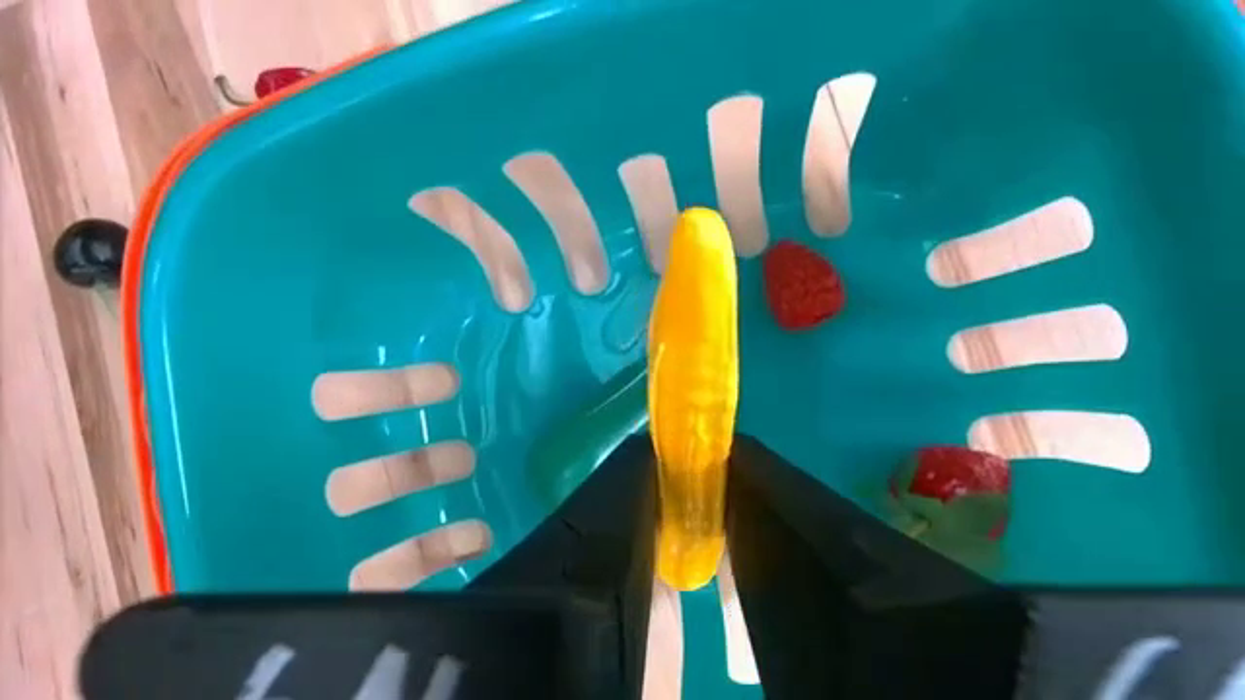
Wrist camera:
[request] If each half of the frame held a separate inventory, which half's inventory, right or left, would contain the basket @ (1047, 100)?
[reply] right
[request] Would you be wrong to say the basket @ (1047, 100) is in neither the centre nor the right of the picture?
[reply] yes
